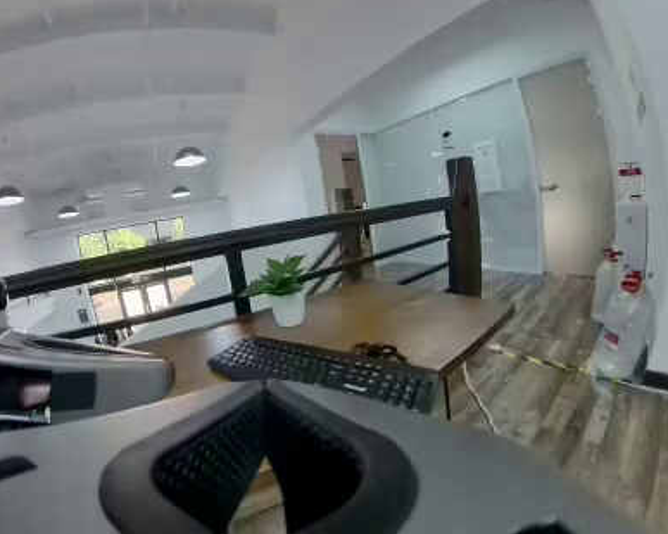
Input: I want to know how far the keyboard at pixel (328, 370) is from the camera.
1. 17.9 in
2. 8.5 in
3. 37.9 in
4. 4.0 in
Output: 1
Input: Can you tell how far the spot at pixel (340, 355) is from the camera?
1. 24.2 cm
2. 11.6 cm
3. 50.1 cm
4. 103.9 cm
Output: 3
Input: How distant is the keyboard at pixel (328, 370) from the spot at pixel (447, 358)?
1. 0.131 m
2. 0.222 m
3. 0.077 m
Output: 2
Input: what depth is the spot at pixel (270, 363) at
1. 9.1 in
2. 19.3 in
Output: 2
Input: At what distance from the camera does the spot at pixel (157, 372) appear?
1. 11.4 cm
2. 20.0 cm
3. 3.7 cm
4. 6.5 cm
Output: 1
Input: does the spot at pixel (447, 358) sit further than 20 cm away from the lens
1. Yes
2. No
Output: 1
